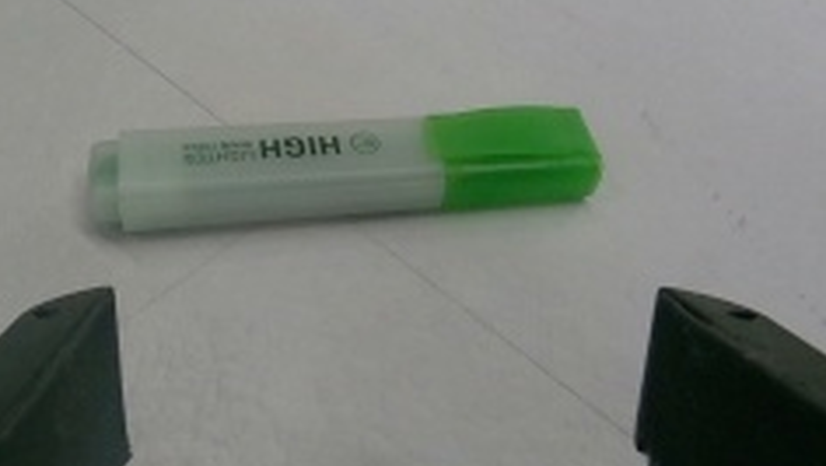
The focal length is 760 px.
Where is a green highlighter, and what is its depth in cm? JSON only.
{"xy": [488, 159], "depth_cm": 18.0}
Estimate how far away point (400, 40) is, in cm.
22.6
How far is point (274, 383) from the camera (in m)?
0.160
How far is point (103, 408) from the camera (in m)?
0.092
